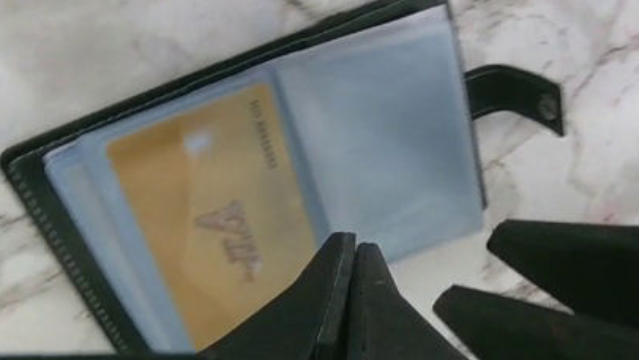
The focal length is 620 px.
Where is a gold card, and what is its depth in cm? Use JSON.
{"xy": [209, 183], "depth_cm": 20.1}
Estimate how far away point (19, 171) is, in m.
0.179
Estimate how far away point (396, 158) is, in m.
0.233
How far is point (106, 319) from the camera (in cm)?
20.6
